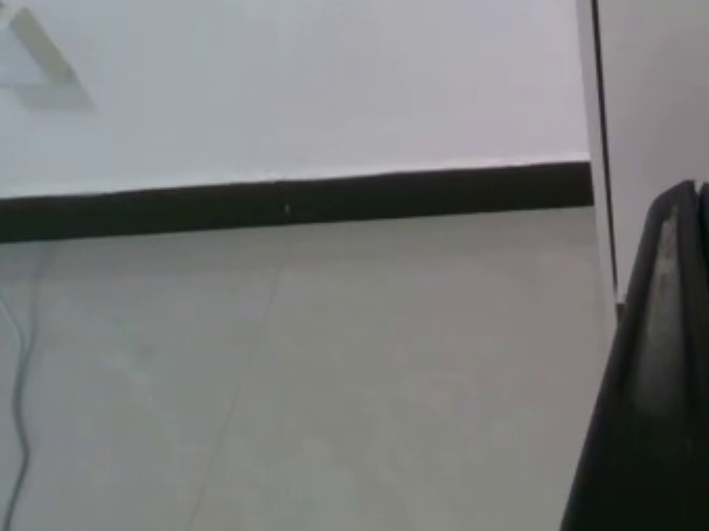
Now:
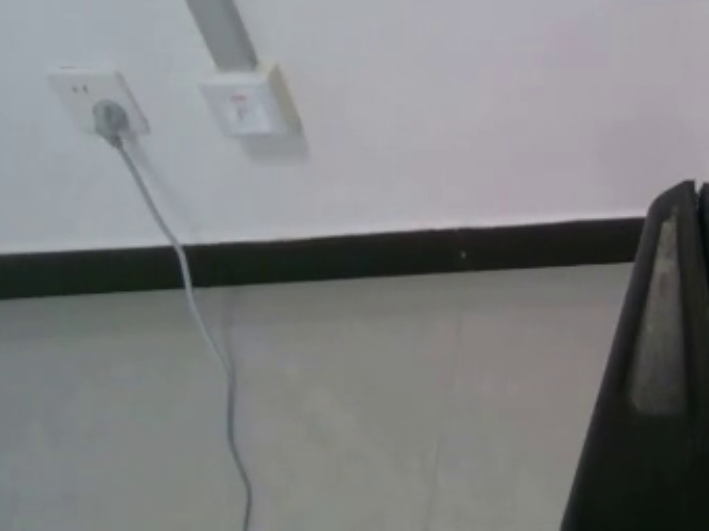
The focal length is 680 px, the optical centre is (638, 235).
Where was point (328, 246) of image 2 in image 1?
[134, 200]
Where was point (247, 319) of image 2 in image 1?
[57, 274]
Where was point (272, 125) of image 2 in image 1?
[29, 74]
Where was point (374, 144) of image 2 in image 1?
[155, 93]
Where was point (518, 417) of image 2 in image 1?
[312, 375]
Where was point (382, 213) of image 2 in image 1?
[184, 165]
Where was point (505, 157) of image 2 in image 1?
[299, 106]
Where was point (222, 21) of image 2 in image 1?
out of view
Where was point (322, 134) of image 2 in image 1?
[96, 82]
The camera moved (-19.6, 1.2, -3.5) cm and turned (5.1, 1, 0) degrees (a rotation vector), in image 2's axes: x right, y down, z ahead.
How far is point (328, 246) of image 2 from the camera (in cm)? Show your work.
In image 1: (134, 200)
Lens distortion: small
With the camera's turn undone = (134, 200) rotated by (-5.1, -1, 0) degrees = (116, 261)
Disparity in x = 116 − 328 = -212 px
Pixels from centre = 116 − 638 = -522 px
Depth = (focal length × move right − pixels from centre × move ahead) / disparity = (680 × (-19.6) − (-522) × (-3.5)) / (-212) = (-13328 − 1827) / (-212) = -15155 / (-212) = 71.5 cm
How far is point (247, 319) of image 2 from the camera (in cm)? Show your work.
In image 1: (57, 274)
Lens distortion: small
With the camera's turn undone = (57, 274) rotated by (-5.1, -1, 0) degrees = (31, 336)
Disparity in x = 31 − 247 = -216 px
Pixels from centre = 31 − 638 = -607 px
Depth = (focal length × move right − pixels from centre × move ahead) / disparity = (680 × (-19.6) − (-607) × (-3.5)) / (-216) = (-13328 − 2124.5) / (-216) = -15452.5 / (-216) = 71.5 cm
